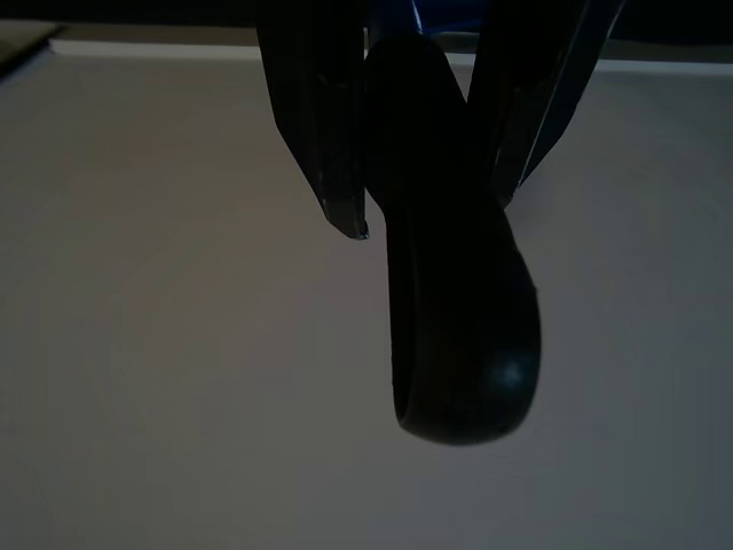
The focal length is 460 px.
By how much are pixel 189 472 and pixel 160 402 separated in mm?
55

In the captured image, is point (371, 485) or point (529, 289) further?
point (371, 485)

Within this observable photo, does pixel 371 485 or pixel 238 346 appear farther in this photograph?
pixel 238 346

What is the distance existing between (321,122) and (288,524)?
248 mm

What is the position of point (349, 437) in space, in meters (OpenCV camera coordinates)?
(-0.012, 0.097, 0.288)

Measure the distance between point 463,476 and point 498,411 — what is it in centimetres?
24.1

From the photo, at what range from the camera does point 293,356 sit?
0.327m

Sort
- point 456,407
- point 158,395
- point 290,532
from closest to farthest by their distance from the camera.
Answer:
point 456,407 < point 290,532 < point 158,395

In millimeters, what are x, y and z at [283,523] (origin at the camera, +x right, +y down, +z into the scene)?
(-48, 134, 253)

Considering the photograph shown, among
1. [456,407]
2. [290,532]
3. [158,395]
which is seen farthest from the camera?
[158,395]

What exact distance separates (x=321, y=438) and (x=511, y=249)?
251 millimetres

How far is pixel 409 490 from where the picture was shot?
0.875ft

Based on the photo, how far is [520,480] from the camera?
274 millimetres

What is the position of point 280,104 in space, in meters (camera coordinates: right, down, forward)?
(-0.014, -0.027, 0.070)

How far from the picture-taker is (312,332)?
34.0cm

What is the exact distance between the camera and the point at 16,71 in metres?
0.599

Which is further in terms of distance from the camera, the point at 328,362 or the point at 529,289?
the point at 328,362

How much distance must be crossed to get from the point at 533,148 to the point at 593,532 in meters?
0.264

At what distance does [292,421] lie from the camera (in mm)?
295

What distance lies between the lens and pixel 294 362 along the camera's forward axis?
324mm

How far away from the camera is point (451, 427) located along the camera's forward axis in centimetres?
6.2

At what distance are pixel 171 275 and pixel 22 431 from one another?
14.6 centimetres

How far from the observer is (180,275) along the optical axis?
375mm
